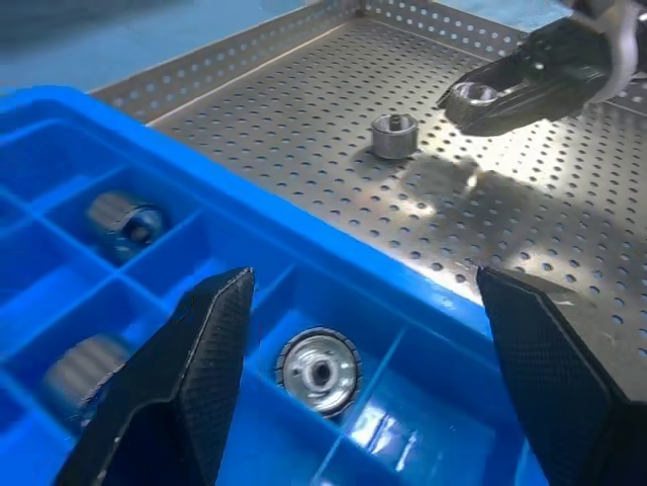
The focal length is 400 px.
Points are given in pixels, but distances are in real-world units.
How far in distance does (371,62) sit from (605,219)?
11.01 inches

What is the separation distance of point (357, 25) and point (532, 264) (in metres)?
0.39

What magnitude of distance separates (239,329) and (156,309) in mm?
87

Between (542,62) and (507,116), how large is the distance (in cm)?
3.8

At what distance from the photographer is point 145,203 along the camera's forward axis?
0.20 metres

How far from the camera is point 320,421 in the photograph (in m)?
0.14

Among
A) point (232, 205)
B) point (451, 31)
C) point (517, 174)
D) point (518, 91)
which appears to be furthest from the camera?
point (451, 31)

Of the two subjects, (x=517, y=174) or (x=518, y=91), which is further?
(x=517, y=174)

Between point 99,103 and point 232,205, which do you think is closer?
point 232,205

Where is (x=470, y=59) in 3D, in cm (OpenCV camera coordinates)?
(16.9, -21.6, 46.0)

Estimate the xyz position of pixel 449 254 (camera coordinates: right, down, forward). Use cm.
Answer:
(8.0, 0.7, 25.9)

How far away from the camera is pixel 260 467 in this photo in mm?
151

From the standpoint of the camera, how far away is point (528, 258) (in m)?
0.26

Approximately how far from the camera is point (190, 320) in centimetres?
7.2

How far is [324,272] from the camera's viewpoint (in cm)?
17.0

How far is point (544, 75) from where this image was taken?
0.25 metres

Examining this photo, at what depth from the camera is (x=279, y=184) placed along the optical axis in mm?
292

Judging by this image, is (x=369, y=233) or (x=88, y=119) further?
(x=369, y=233)

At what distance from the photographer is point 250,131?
33.3cm

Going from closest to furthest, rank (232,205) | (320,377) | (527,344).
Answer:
(527,344)
(320,377)
(232,205)

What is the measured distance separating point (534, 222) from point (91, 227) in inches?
11.09

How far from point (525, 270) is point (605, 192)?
0.13m

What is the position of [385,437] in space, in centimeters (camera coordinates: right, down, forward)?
(2.5, 8.1, 16.5)
